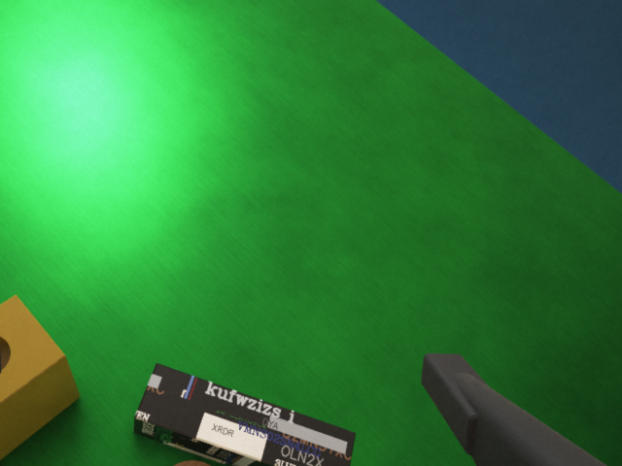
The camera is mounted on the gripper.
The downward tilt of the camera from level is 56 degrees.
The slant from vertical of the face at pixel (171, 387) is 90 degrees.
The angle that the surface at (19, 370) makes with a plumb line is 90 degrees.
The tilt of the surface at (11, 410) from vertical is 0 degrees.
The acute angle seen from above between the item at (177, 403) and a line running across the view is 13 degrees.
